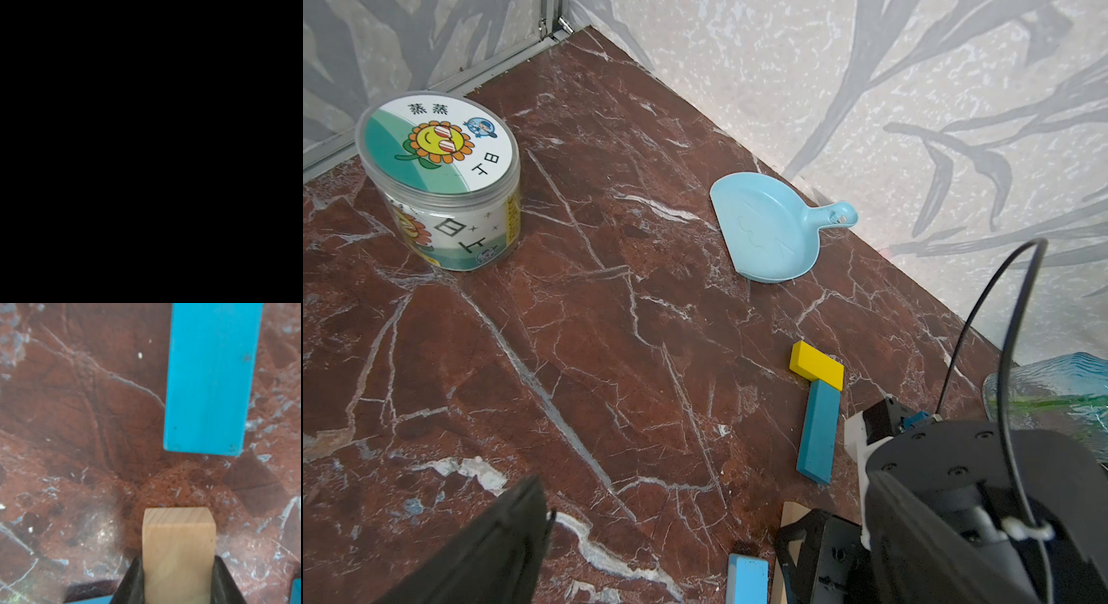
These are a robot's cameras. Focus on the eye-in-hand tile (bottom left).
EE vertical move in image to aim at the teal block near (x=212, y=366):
up
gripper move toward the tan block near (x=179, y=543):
right 0 mm, then up 21 mm, then back 7 mm
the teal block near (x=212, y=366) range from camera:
67 mm
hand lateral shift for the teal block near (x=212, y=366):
right 11 mm
